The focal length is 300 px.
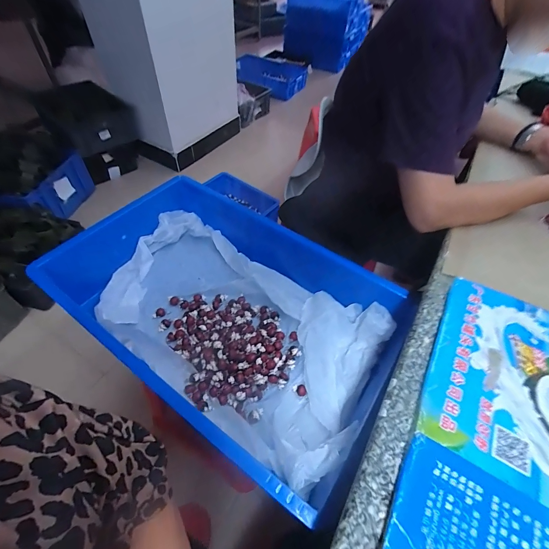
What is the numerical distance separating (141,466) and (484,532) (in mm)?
316

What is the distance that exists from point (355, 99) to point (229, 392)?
66.6cm

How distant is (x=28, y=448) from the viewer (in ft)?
0.54

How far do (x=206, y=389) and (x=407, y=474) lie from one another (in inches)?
14.95

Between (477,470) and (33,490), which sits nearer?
(33,490)

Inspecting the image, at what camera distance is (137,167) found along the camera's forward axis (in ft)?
6.66

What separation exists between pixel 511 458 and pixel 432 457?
8.2cm

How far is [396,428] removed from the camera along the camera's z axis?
0.32m

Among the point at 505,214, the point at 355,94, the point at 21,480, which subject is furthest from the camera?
the point at 355,94

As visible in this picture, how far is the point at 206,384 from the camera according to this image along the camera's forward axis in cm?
57.7

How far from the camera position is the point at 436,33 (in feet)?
1.53

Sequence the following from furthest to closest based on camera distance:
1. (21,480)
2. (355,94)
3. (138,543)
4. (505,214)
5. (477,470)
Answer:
(355,94)
(505,214)
(477,470)
(138,543)
(21,480)

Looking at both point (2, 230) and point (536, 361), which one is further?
point (2, 230)

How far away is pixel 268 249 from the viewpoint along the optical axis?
740 millimetres

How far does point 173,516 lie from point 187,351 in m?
0.35

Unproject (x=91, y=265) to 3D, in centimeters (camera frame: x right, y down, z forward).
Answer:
(-42.7, -2.1, 69.7)

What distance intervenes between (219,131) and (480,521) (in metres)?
2.24

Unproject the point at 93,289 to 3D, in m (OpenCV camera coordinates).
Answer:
(-0.426, 0.036, 0.703)

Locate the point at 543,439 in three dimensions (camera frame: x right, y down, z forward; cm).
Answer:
(28.4, 17.5, 31.6)

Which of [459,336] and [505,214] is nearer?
[459,336]

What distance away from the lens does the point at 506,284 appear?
0.48 m

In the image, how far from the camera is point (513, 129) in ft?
2.21

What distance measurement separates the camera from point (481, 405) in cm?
33.3
